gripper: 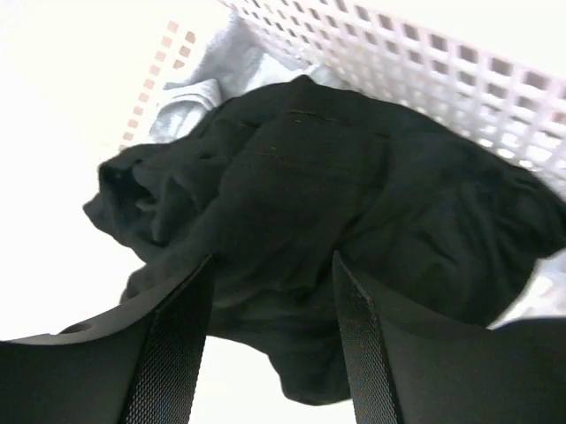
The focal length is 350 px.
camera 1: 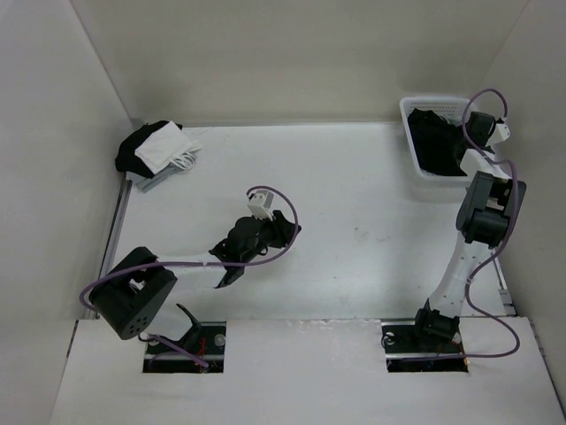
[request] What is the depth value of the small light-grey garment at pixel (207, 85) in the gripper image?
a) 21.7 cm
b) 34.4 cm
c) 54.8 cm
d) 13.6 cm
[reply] a)
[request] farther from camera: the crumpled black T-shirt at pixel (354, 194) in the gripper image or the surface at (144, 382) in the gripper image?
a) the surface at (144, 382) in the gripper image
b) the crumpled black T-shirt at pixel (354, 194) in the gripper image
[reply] b)
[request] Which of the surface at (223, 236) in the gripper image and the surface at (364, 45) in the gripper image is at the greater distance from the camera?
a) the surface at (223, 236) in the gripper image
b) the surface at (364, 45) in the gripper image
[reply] b)
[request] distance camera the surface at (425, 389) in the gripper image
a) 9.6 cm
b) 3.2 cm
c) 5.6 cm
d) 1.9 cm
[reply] c)
